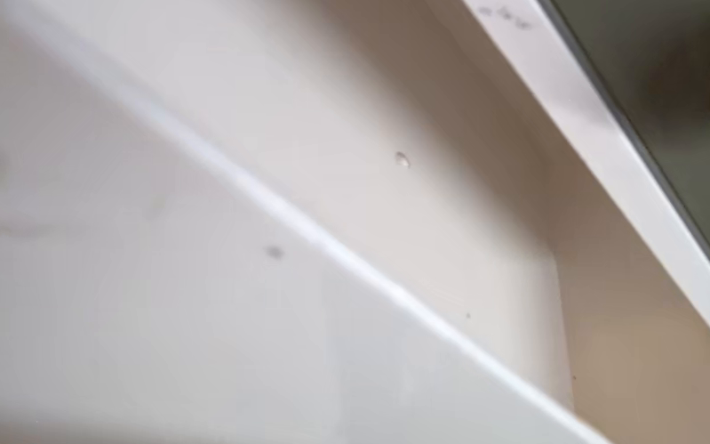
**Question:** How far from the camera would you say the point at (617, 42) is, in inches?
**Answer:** 4.0 in

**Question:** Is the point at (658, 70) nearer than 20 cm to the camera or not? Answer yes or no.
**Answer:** Yes

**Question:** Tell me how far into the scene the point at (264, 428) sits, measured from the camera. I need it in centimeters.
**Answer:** 7.9 cm

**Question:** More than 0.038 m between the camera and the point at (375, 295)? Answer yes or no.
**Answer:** Yes

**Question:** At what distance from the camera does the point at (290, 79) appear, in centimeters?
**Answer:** 13.9 cm

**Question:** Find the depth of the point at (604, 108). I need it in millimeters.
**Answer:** 111 mm

